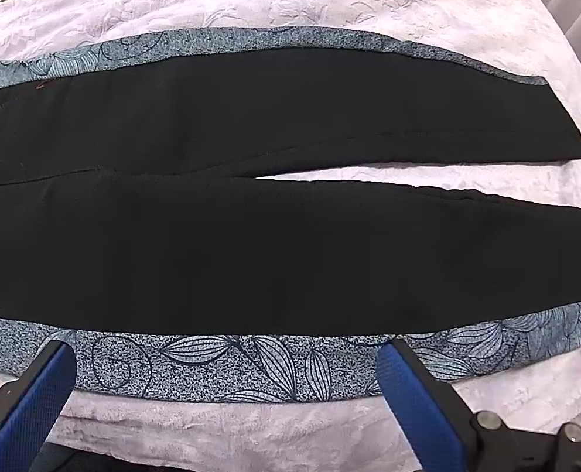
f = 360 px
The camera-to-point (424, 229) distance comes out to 11 inches.
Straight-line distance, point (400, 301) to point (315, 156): 5 inches.
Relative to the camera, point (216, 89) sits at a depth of 12 inches.
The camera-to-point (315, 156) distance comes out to 12 inches.
